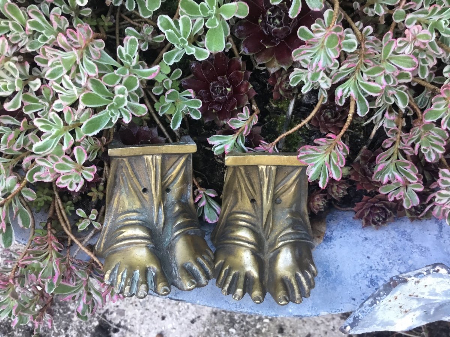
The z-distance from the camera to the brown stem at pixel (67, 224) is 32.6 cm.
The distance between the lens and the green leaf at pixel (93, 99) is 26.9 cm.
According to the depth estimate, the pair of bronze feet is 31.9 cm from the camera.
